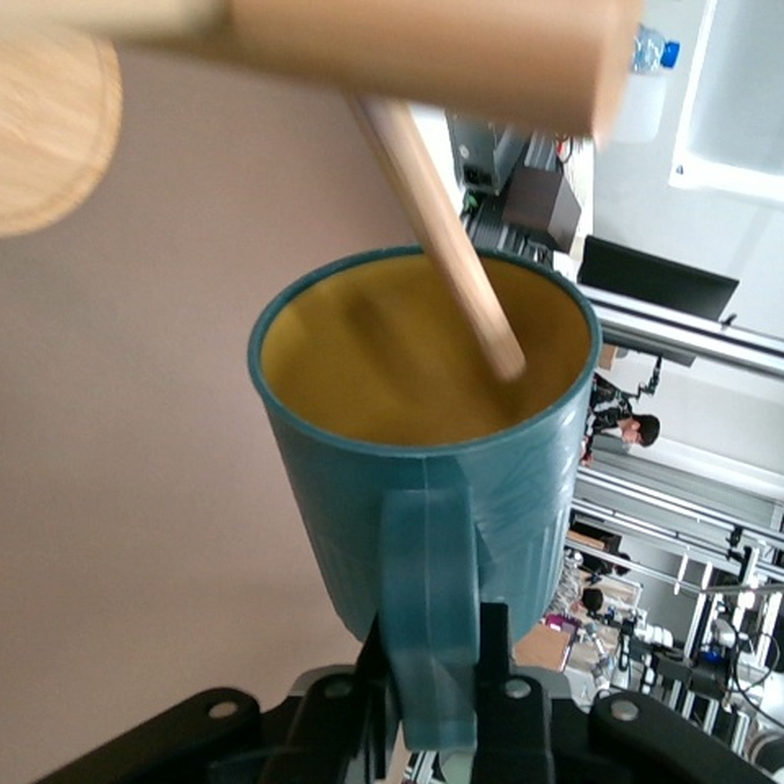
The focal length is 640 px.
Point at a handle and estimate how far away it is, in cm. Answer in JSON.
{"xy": [428, 547], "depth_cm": 11.6}
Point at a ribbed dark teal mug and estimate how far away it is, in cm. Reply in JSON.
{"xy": [432, 469], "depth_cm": 11.9}
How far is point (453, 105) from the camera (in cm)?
9.6
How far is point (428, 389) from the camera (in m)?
0.19
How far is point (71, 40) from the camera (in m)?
0.29
